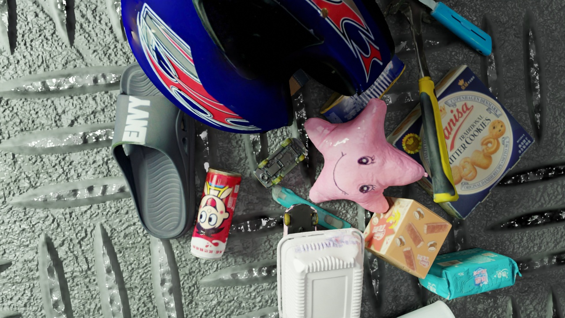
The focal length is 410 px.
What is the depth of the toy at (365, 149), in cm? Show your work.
Edges: (318, 176), (427, 175)
Real size ≈ 16.0 cm
Apparent size = √((427 − 318)² + (176 − 175)²) = 109 px
Distance from the camera = focal length × real size ÷ apparent size = 410 × 16.0 ÷ 109 = 60.2 cm
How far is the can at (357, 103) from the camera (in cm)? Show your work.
Edges: (323, 116), (405, 65)
Real size ≈ 14.9 cm
Apparent size = √((405 − 323)² + (116 − 65)²) = 97 px
Distance from the camera = focal length × real size ÷ apparent size = 410 × 14.9 ÷ 97 = 63.0 cm
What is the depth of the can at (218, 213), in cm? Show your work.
Edges: (225, 171), (204, 258)
Real size ≈ 13.7 cm
Apparent size = √((225 − 204)² + (258 − 171)²) = 89 px
Distance from the camera = focal length × real size ÷ apparent size = 410 × 13.7 ÷ 89 = 63.1 cm
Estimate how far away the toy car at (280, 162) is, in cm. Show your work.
Edges: (259, 181), (302, 142)
Real size ≈ 9.1 cm
Apparent size = √((302 − 259)² + (181 − 142)²) = 58 px
Distance from the camera = focal length × real size ÷ apparent size = 410 × 9.1 ÷ 58 = 64.3 cm
